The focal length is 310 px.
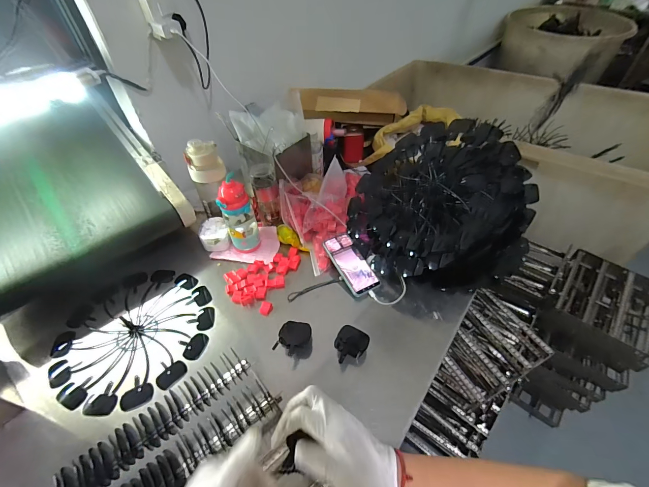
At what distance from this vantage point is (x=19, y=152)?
822 millimetres

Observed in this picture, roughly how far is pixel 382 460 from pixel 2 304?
779 mm

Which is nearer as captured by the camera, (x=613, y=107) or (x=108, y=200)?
(x=108, y=200)

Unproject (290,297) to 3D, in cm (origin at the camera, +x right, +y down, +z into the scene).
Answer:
(-8.0, 12.6, 72.9)

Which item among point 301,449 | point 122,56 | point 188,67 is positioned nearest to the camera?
point 301,449

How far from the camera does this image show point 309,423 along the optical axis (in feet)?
1.139

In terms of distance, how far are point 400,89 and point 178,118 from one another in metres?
1.212

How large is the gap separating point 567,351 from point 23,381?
5.090 ft

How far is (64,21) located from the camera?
0.717 m

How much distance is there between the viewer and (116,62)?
2.491 feet

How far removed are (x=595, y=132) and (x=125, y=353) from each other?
1.850 metres

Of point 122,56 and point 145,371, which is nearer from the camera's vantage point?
point 145,371

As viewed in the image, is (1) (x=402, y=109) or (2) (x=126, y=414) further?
(1) (x=402, y=109)

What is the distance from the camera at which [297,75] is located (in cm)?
168.5

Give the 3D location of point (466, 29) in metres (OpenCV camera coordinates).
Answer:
(0.875, -1.315, 1.917)

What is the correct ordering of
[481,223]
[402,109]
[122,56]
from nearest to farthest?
[481,223]
[122,56]
[402,109]

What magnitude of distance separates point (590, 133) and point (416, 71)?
83.5 cm

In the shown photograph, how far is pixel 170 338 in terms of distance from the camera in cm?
67.7

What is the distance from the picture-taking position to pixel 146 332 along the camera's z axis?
68.5 cm

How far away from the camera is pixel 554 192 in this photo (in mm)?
1155

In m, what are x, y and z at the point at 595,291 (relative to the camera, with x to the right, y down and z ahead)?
(0.937, 0.165, 1.078)

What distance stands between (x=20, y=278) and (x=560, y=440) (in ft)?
5.811

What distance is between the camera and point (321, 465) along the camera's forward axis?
0.293m
